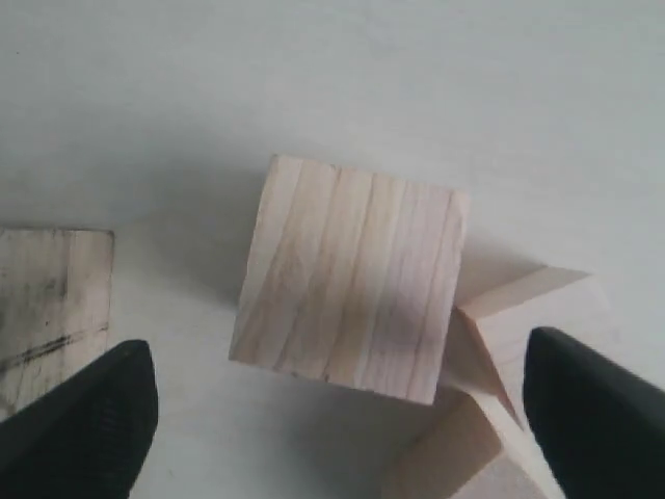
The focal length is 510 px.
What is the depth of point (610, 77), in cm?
19.9
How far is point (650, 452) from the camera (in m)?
0.076
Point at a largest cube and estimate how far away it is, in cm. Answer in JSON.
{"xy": [349, 285], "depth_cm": 14.2}
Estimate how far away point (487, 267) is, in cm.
20.1
